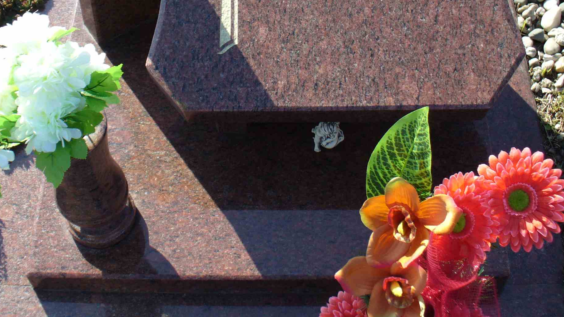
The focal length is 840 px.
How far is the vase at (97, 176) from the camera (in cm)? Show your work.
Endpoints: (85, 136), (120, 240)
Real size ~ 15.5 cm
Apparent size = sqrt((120 - 85)**2 + (240 - 136)**2) = 110 px
Depth = focal length * real size / apparent size = 840 * 15.5 / 110 = 118.4 cm
